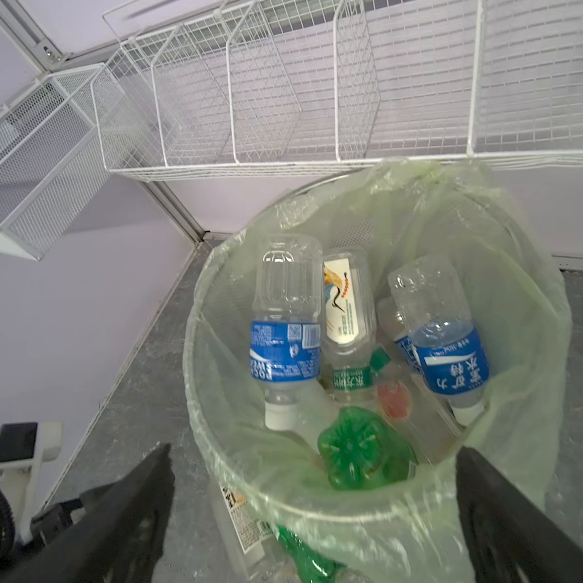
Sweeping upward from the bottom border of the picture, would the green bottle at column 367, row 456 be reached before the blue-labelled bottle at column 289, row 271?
yes
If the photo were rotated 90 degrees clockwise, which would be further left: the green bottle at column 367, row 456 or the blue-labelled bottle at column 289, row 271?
the green bottle
